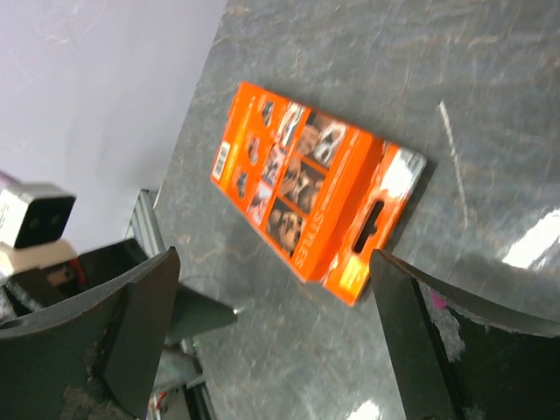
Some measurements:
> How far does pixel (x=289, y=12) sit from pixel (x=117, y=183) (centimetres)?
42.7 centimeters
> Estimate the camera's range to pixel (x=117, y=183). Report lengths in centimetres.
59.3 centimeters
> distance camera pixel (x=344, y=37)
Report lengths in centimetres.
24.8 centimeters
> What's the distance to pixel (x=450, y=332) from the camera position (centimetres)?
8.2 centimeters
> Which has the larger distance to the camera, pixel (x=289, y=12) or pixel (x=83, y=298)?
pixel (x=289, y=12)
